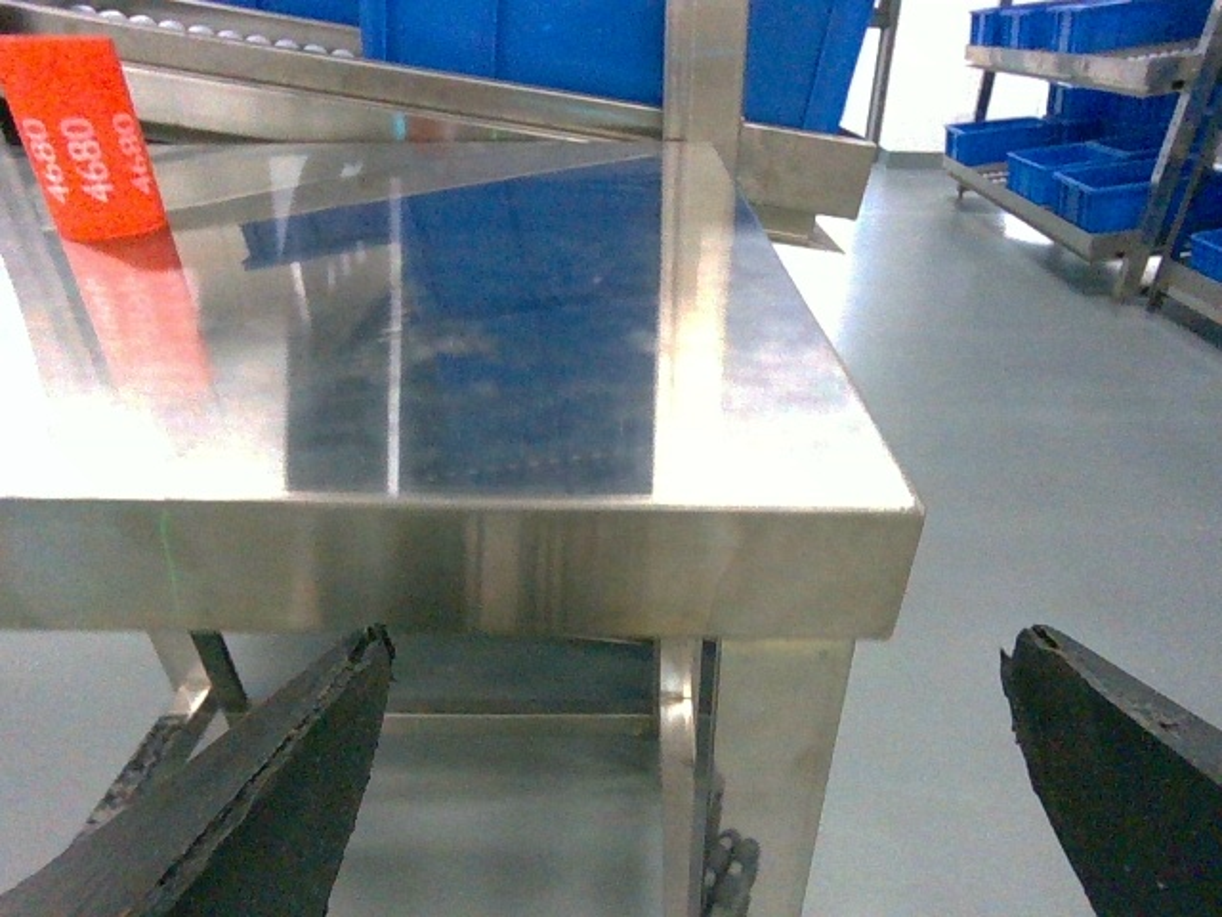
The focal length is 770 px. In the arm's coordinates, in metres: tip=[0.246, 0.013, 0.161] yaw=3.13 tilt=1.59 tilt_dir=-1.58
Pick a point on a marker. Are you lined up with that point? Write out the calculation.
Marker: pixel (83, 136)
Spot straight below the gripper: (680, 795)
Error right in the picture ≈ -0.257 m
Error up in the picture ≈ 0.293 m
Picture right, in the arm's axes = (cos(yaw), sin(yaw)) = (cos(3.13), sin(3.13)) = (-1.000, 0.012)
Picture up, in the arm's axes = (-sin(yaw), cos(yaw)) = (-0.012, -1.000)
Move = error right × picture right + error up × picture up = -0.257 × (-1.000, 0.012) + 0.293 × (-0.012, -1.000) = (0.253, -0.296) m
New position = tip + move = (0.246, 0.013) + (0.253, -0.296) = (0.499, -0.283) m
Distance to move = √(0.253² + (-0.296)²) = 0.389 m
Lined up (within 0.02 m)? 0.389 ≥ 0.02, so no
